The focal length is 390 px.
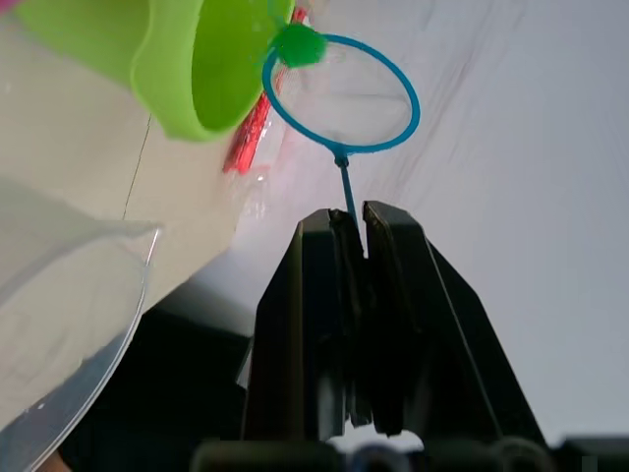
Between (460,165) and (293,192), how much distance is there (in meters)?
0.279

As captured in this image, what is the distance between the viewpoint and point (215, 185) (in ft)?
1.686

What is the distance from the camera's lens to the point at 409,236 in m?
0.074

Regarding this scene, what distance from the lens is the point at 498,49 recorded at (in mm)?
568

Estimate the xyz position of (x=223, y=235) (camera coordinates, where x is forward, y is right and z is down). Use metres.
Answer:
(0.641, -0.152, 0.004)

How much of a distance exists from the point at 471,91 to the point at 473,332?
2.012 feet

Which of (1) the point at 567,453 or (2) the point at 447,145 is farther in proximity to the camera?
(2) the point at 447,145

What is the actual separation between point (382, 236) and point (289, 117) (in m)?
0.104

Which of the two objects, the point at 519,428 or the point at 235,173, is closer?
the point at 519,428

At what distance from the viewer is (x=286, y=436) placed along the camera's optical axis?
60 mm

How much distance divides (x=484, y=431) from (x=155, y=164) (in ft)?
1.186

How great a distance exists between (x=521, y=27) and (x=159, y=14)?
60.2 centimetres

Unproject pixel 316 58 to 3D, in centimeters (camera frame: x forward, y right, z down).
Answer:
(17.9, 0.1, -8.1)

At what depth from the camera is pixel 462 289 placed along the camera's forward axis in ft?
0.221

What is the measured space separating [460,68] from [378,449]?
631 mm

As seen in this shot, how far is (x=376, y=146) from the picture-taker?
153 millimetres

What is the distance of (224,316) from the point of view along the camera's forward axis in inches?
33.99

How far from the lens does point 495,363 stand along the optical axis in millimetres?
64

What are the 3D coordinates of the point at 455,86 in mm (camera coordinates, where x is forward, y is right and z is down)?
(591, 218, -227)

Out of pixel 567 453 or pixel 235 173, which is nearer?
pixel 567 453

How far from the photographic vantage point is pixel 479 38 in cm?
56.8
